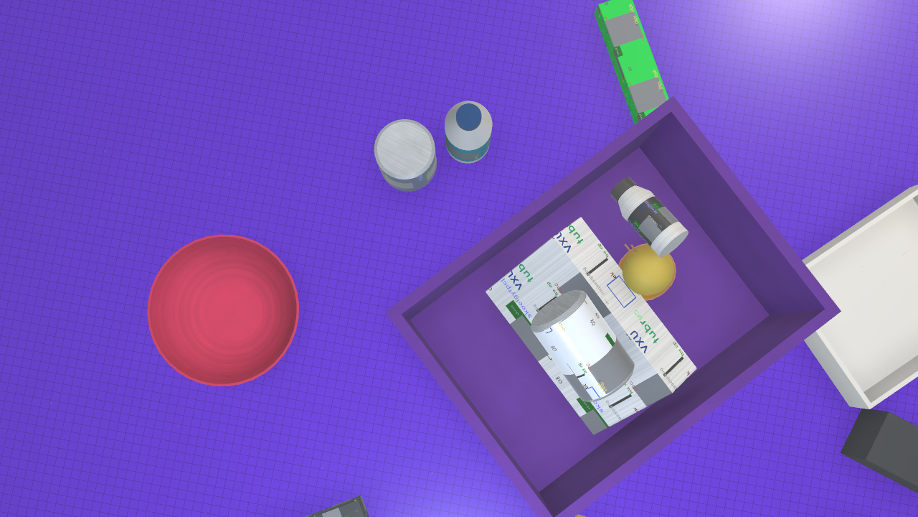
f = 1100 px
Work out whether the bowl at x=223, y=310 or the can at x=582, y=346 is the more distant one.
The bowl
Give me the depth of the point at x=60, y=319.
1.43 meters
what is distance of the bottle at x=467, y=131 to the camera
1.31 meters
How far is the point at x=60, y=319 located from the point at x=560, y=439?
0.66 meters
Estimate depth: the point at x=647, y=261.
1.26 meters
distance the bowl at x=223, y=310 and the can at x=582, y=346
0.49 meters
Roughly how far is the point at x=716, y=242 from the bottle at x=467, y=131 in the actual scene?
0.36 meters
